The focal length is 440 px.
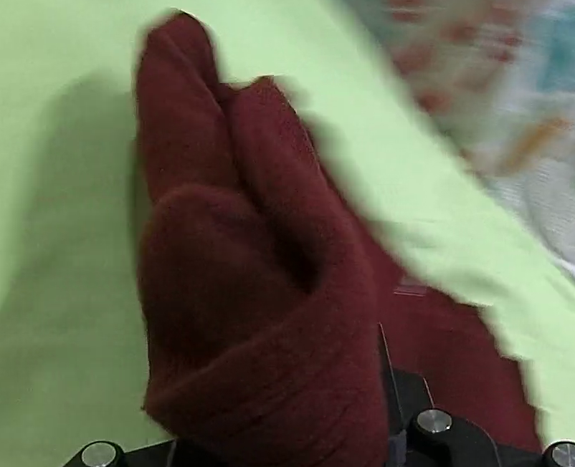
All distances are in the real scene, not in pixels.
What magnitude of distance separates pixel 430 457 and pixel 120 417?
0.419 ft

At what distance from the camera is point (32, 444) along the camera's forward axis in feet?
0.415

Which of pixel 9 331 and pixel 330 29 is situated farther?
pixel 330 29

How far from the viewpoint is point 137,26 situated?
254 mm

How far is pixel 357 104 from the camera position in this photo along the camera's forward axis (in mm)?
410

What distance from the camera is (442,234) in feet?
1.441

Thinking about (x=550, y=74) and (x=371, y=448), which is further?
(x=550, y=74)

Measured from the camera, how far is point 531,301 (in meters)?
0.546

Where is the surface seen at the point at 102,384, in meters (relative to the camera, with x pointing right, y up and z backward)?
(-0.074, -0.059, -0.158)

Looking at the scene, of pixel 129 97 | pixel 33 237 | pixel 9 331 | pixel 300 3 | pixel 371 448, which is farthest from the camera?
pixel 300 3

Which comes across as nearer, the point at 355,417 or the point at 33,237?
the point at 355,417

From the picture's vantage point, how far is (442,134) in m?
0.540

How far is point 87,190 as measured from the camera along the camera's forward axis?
191mm

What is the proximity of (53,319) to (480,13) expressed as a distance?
48.6cm

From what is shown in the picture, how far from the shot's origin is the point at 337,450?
7.0cm

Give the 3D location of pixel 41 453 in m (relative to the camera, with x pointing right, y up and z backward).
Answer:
(-0.090, -0.079, -0.127)

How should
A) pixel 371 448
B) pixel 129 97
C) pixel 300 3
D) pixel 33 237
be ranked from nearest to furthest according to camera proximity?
pixel 371 448, pixel 33 237, pixel 129 97, pixel 300 3

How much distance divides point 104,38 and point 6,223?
13.6 centimetres

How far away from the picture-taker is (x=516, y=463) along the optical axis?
0.225 ft

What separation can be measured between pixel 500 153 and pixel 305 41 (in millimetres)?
328

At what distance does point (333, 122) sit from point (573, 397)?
1.816 ft

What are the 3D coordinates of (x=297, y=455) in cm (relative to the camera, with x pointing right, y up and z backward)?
(0.1, -3.8, -7.0)

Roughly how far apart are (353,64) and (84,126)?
0.311 meters
